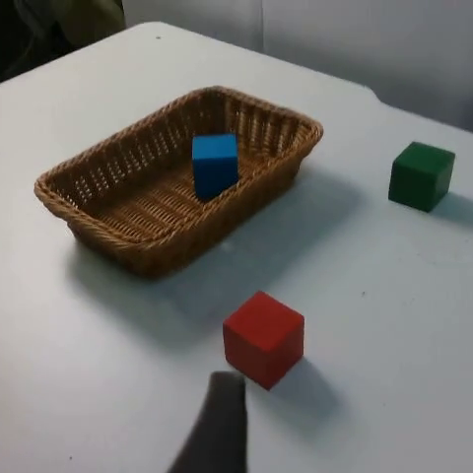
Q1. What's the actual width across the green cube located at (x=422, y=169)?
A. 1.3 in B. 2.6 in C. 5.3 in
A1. B. 2.6 in

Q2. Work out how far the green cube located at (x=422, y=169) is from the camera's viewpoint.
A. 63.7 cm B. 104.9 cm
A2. A. 63.7 cm

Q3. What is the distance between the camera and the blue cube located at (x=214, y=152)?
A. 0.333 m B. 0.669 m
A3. B. 0.669 m

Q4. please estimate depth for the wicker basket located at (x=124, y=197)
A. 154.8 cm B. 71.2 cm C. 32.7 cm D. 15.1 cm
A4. B. 71.2 cm

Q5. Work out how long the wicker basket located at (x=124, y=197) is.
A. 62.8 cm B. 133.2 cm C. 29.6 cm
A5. C. 29.6 cm

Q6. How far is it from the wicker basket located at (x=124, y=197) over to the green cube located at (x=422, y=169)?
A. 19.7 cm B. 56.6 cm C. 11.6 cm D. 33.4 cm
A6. D. 33.4 cm

